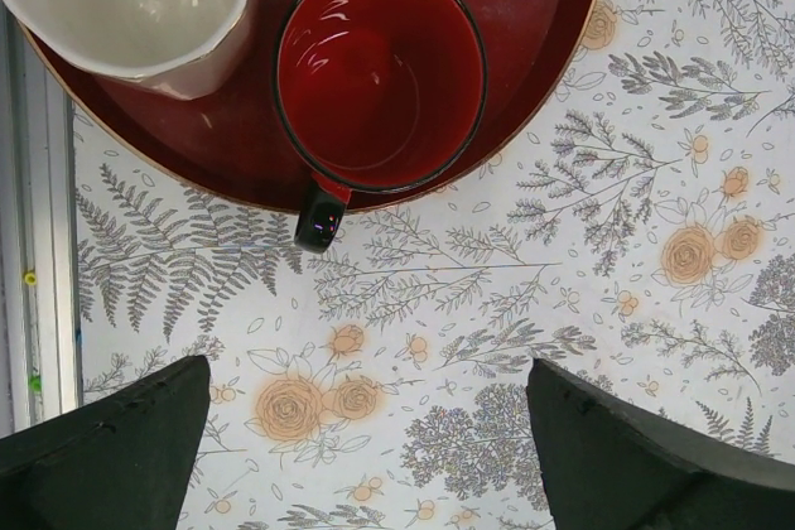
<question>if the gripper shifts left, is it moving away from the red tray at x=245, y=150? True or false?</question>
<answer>false</answer>
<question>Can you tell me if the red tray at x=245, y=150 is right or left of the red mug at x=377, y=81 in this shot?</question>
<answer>left</answer>
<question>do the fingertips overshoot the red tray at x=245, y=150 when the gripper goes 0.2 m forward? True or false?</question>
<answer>true</answer>
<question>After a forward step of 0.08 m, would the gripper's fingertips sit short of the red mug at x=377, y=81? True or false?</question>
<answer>true</answer>
